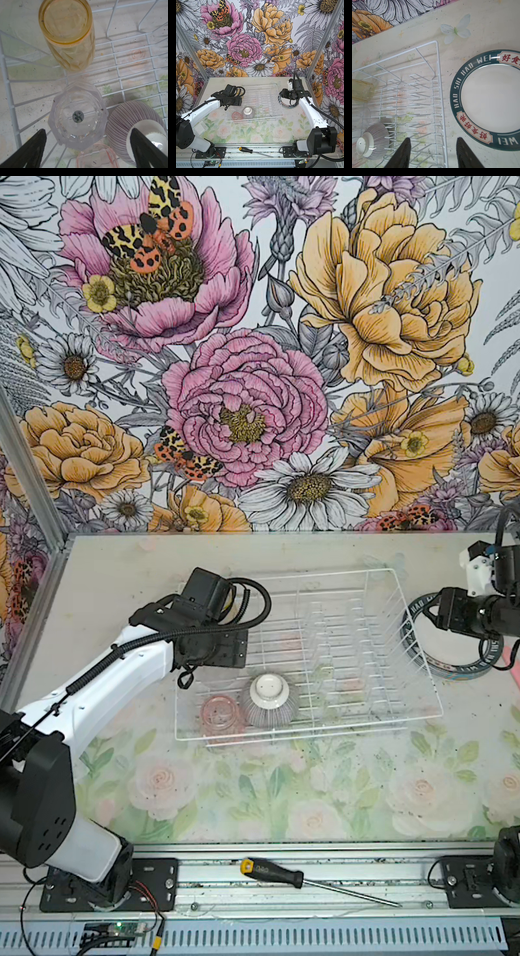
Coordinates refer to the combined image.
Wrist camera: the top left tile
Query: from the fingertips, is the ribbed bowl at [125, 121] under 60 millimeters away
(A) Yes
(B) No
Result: (B)
